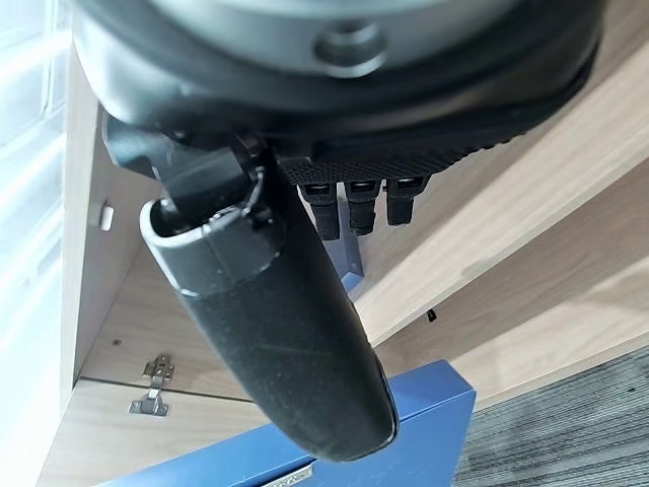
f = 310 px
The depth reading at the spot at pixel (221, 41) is 4.6 cm.
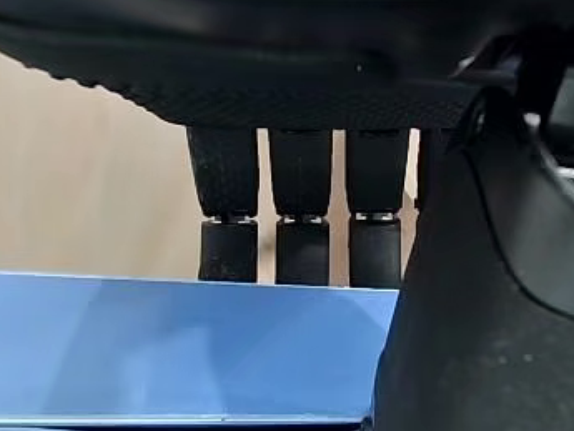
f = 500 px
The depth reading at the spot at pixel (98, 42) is 6.5 cm.
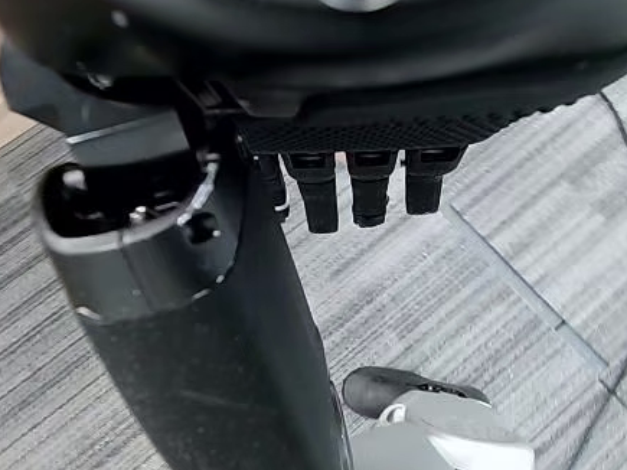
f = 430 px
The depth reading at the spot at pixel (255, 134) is 6.6 cm.
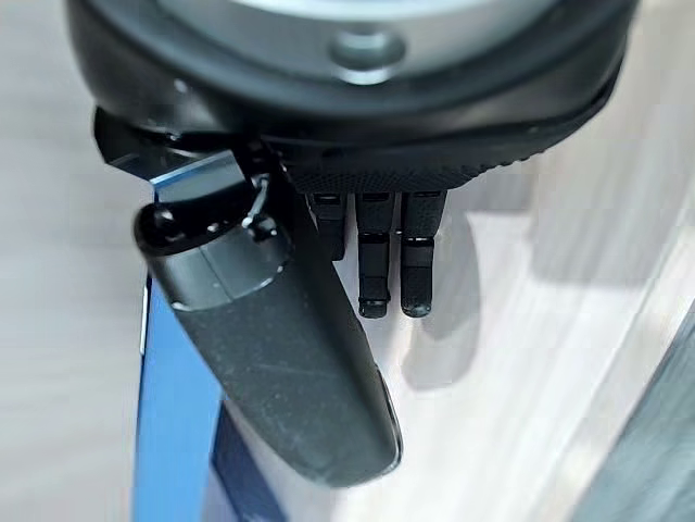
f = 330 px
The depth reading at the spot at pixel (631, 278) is 12.1 cm.
